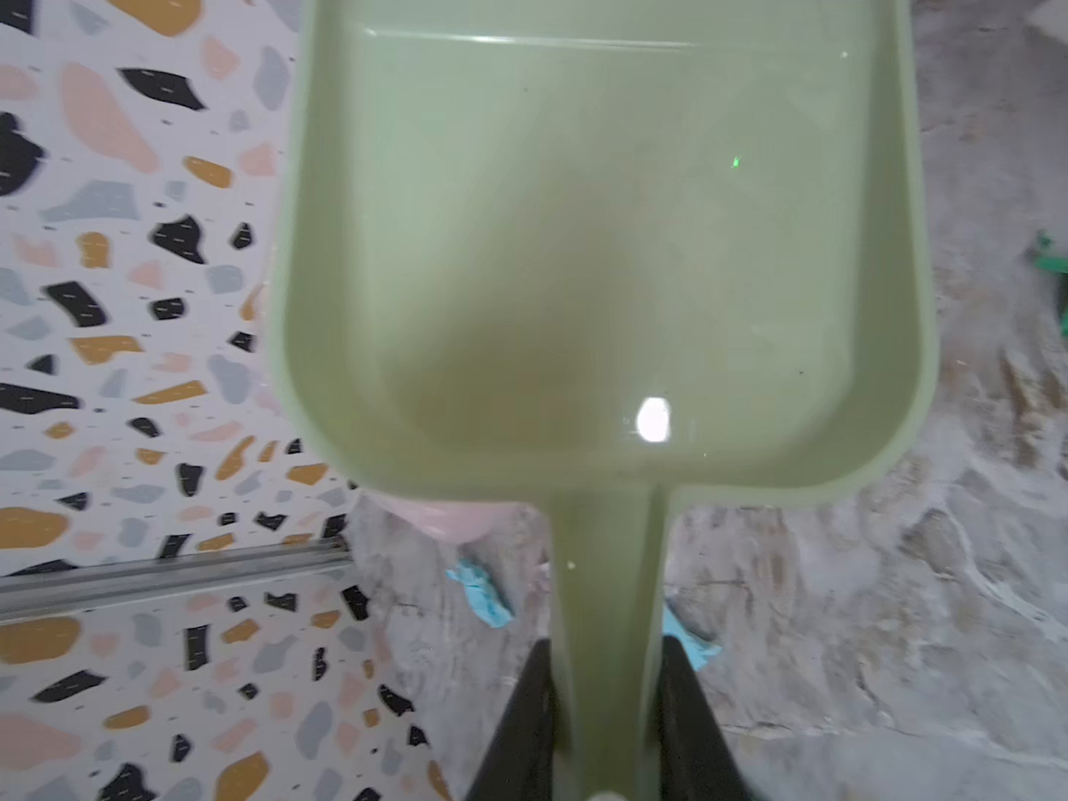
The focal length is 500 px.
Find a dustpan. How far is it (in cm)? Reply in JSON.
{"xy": [592, 230], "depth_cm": 11.4}
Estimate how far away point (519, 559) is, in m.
0.521
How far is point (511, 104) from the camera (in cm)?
11.6
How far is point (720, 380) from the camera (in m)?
0.111
